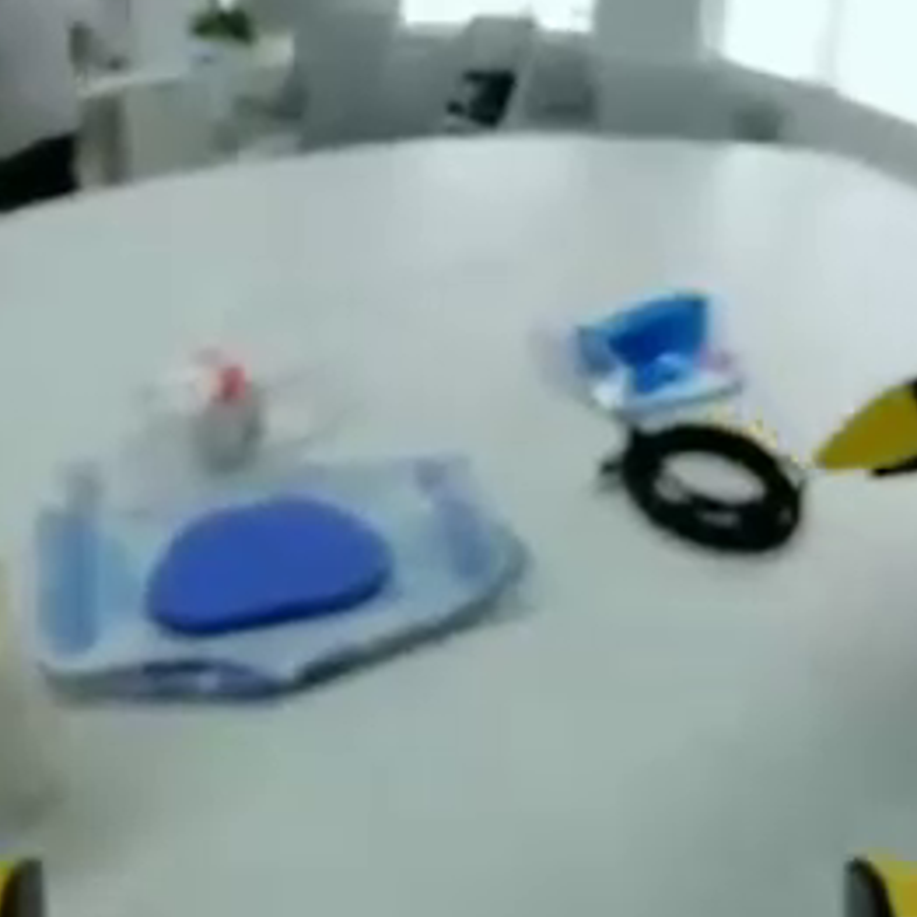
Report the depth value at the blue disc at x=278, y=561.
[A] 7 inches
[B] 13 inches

[B] 13 inches

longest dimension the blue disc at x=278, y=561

4 inches

